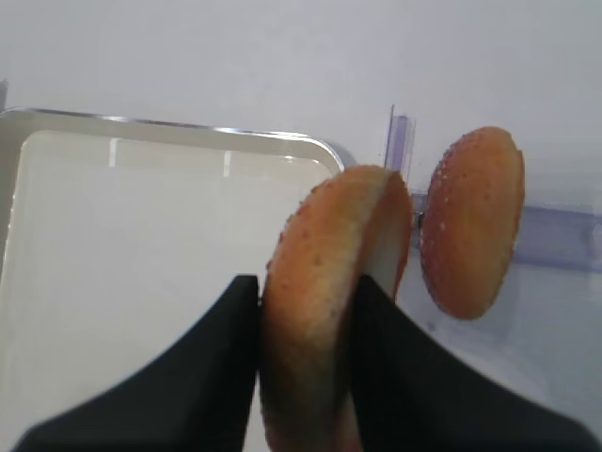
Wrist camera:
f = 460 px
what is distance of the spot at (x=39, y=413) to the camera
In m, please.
0.329 m or so.

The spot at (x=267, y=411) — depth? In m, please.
0.109 m.

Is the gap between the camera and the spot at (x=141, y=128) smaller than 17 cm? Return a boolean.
false

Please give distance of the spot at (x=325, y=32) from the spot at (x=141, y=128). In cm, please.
It comes to 13.7 cm.

